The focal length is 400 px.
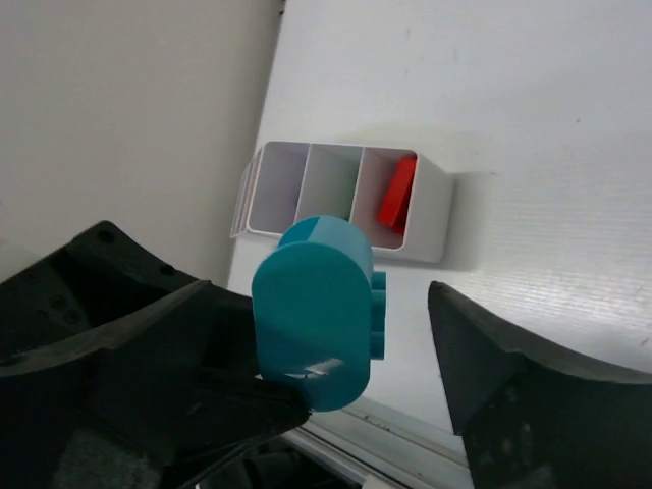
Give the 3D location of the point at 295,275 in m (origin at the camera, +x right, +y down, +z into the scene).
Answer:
(-0.012, 0.010, 0.122)

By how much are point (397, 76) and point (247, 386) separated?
443 mm

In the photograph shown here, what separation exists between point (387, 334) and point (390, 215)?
0.14 m

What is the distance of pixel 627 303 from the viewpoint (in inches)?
11.06

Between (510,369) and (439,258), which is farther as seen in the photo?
(439,258)

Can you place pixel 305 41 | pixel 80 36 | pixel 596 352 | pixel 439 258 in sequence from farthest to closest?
pixel 305 41, pixel 80 36, pixel 439 258, pixel 596 352

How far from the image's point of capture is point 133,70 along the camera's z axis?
0.61 meters

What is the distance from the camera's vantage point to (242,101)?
73.1 centimetres

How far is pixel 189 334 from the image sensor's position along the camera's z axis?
0.420 feet

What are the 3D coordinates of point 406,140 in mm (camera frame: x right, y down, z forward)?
(82, -116, 456)

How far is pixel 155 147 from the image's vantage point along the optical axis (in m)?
0.63

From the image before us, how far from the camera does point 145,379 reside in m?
0.10

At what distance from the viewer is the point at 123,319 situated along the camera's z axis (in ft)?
0.34

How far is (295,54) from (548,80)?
0.43m

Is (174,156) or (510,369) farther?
(174,156)

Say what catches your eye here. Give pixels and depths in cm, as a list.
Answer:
- white tray [433,209]: 37.1 cm

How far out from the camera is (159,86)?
633 mm

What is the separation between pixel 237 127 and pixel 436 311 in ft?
2.18
